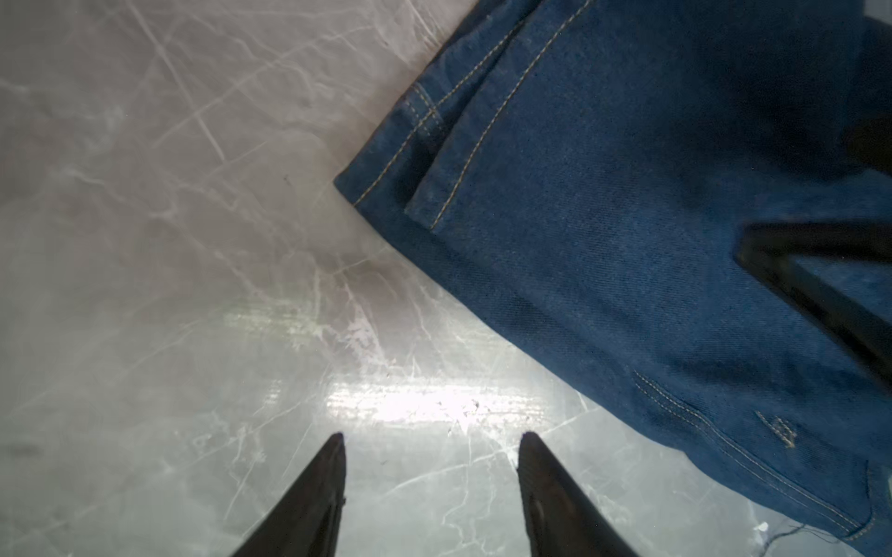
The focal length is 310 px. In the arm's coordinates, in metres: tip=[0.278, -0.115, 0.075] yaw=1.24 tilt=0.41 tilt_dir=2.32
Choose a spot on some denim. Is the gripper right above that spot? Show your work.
Denim: at (627, 217)
Spot straight below the gripper: (406, 367)
Gap right in the picture ≈ 0.099 m
Gap up in the picture ≈ 0.070 m
Picture right, in the arm's axes = (cos(yaw), sin(yaw)) = (cos(1.24), sin(1.24)) = (0.325, 0.946)
Picture up, in the arm's axes = (-sin(yaw), cos(yaw)) = (-0.946, 0.325)
Move = gap right × picture right + gap up × picture up = 0.099 × (0.325, 0.946) + 0.070 × (-0.946, 0.325) = (-0.034, 0.116) m
New position = tip + move = (0.278, -0.115) + (-0.034, 0.116) = (0.244, 0.001) m
Distance to move = √((-0.034)² + 0.116²) = 0.121 m
Lined up (within 0.02 m)? 0.121 ≥ 0.02, so no
